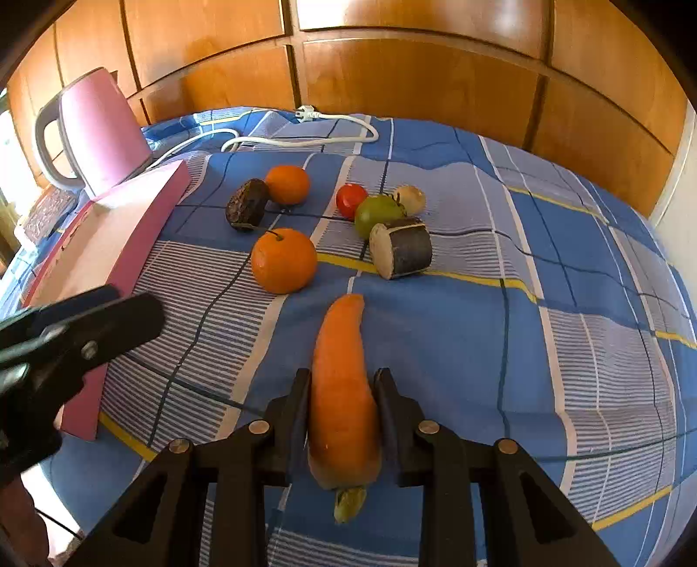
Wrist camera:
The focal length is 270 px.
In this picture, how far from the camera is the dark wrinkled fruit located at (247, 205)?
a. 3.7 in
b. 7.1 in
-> b.
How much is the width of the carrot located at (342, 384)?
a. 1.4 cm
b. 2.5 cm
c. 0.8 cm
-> b.
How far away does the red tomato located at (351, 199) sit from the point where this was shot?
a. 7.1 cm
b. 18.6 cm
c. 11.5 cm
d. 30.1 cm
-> b.
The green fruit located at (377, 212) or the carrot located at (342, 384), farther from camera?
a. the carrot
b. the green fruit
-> b.
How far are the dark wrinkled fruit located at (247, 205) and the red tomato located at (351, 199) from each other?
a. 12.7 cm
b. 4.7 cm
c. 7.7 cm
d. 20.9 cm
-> c.
